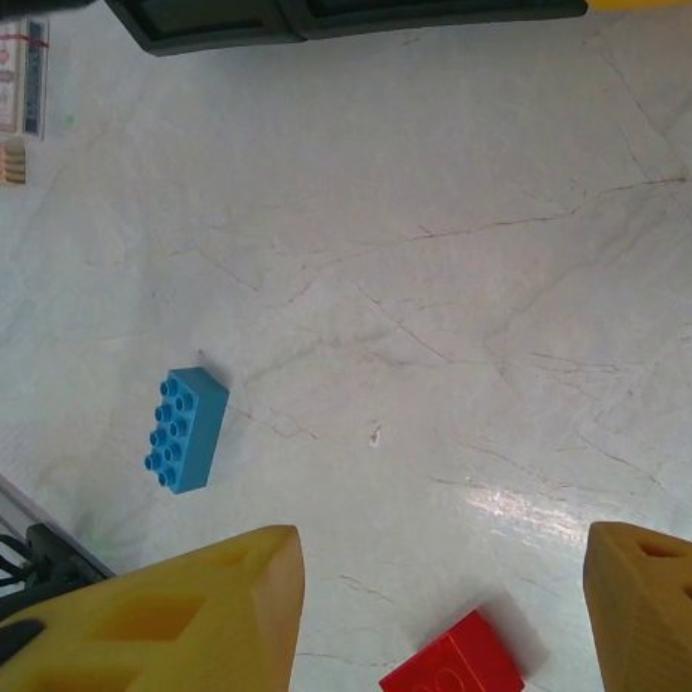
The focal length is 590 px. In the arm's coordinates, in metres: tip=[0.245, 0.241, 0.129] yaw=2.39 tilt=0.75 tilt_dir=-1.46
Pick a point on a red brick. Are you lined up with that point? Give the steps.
Red brick: pixel (455, 665)
Where the gripper would land if it went straight down: (652, 442)
Offset right in the picture ≈ -0.067 m
Offset up in the picture ≈ -0.085 m
Picture right, in the arm's axes = (cos(yaw), sin(yaw)) = (cos(2.39), sin(2.39)) = (-0.731, 0.683)
Picture up, in the arm's axes = (-sin(yaw), cos(yaw)) = (-0.683, -0.731)
Move = offset right × picture right + offset up × picture up = -0.067 × (-0.731, 0.683) + (-0.085) × (-0.683, -0.731) = (0.107, 0.016) m
Goal = tip + move = (0.245, 0.241) + (0.107, 0.016) = (0.352, 0.257) m
Distance to move = √(0.107² + 0.016²) = 0.108 m
Lined up (within 0.02 m)? 0.108 ≥ 0.02, so no
